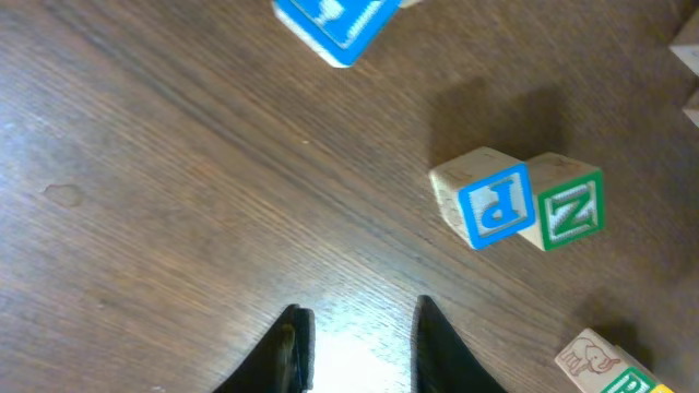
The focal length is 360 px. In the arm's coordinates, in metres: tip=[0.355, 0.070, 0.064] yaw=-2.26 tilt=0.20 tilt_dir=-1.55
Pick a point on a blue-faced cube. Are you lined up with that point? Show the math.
Blue-faced cube: pixel (482, 187)
Going straight down, the gripper lands at: (322, 218)
Error right in the image ≈ 0.060 m
Error up in the image ≈ 0.023 m
Image right, in the arm's axes = (cos(yaw), sin(yaw)) = (cos(-2.26), sin(-2.26)) = (-0.636, -0.772)
Image up, in the arm's axes = (-sin(yaw), cos(yaw)) = (0.772, -0.636)
Move = error right · image right + error up · image up = 0.060 · (-0.636, -0.772) + 0.023 · (0.772, -0.636) = (-0.020, -0.061) m
Goal = tip + move = (0.355, 0.070) + (-0.020, -0.061) = (0.335, 0.009) m
Distance to move = √((-0.020)² + (-0.061)²) = 0.064 m
Lined up (within 0.02 m)? 0.064 ≥ 0.02, so no
